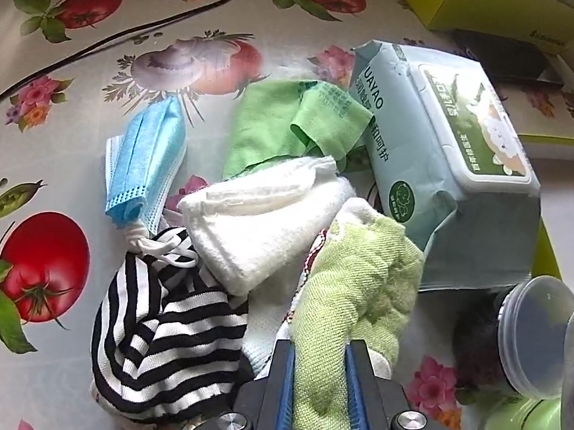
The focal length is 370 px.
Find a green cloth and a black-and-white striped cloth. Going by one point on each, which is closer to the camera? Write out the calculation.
Green cloth: at (323, 124), depth ≈ 20.4 cm
Black-and-white striped cloth: at (169, 330), depth ≈ 13.5 cm
Compare the depths: 13.5 < 20.4
Closer to the camera: black-and-white striped cloth
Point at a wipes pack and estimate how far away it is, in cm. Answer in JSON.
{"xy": [452, 170], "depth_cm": 17.6}
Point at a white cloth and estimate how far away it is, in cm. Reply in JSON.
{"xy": [247, 223], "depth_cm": 15.6}
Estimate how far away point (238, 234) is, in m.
0.151
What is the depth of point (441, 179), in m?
0.179
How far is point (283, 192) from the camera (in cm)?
17.3
